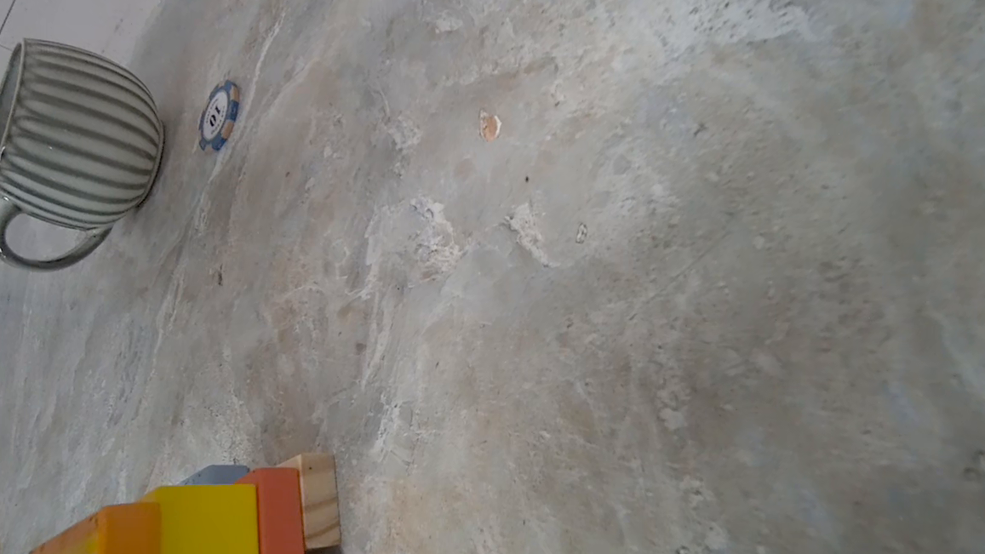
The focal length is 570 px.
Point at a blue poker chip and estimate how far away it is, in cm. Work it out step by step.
Position in the image: (218, 117)
Edges: (206, 149), (233, 83)
Size in pixels = √((233 - 206)² + (149 - 83)²) = 71 px
True size ≈ 3.8 cm
Depth = focal length · true size / size in pixels = 570 · 3.8 / 71 = 30.5 cm
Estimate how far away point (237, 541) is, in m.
0.172
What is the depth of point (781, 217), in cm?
12.6
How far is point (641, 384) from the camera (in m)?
0.140
